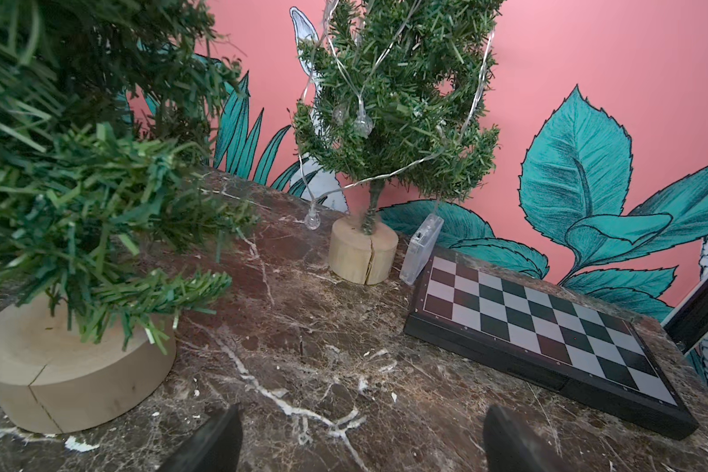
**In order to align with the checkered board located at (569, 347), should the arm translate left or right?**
With the gripper as reference, the checkered board located at (569, 347) sits to the right.

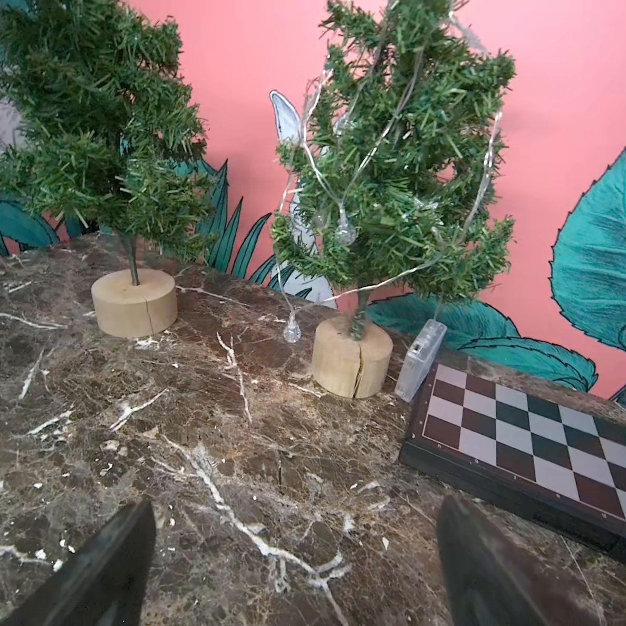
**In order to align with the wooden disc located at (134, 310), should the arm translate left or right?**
With the gripper as reference, the wooden disc located at (134, 310) sits to the left.

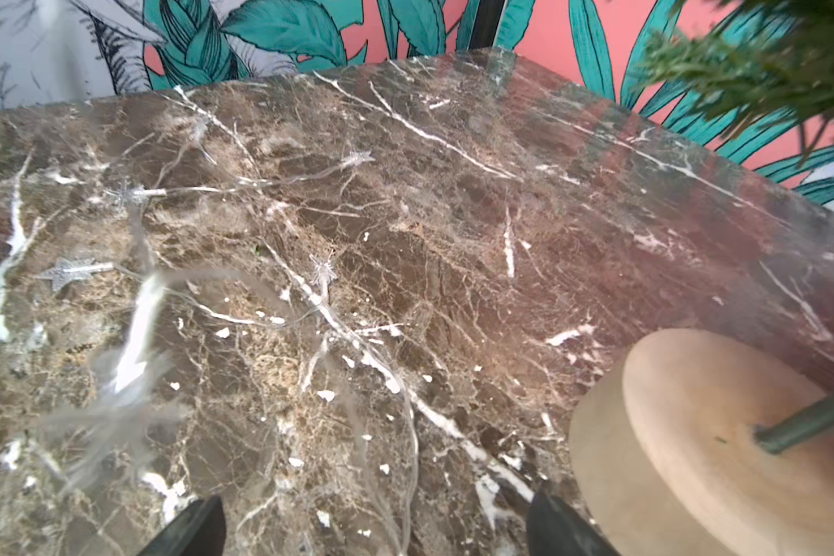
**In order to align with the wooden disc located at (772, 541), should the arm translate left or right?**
With the gripper as reference, the wooden disc located at (772, 541) sits to the right.

